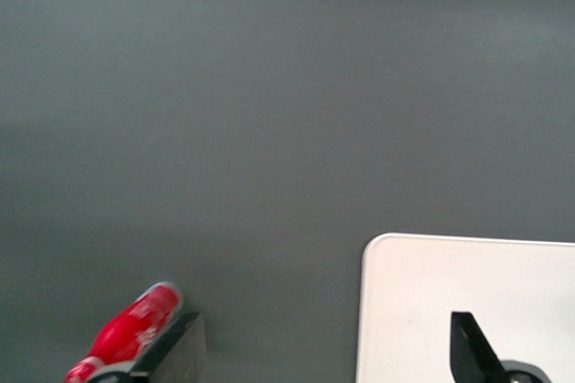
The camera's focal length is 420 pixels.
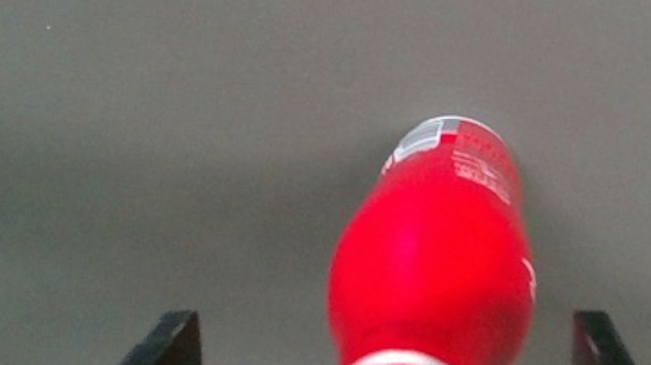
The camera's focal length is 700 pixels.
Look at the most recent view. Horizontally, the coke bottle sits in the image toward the right.
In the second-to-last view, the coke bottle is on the left.
